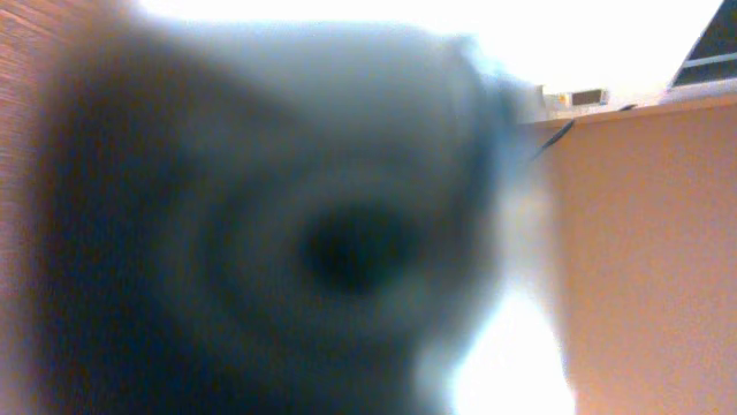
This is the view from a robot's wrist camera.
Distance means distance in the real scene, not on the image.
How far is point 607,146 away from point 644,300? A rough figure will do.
14 in
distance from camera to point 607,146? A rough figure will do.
36 in
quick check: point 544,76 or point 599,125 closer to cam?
point 544,76
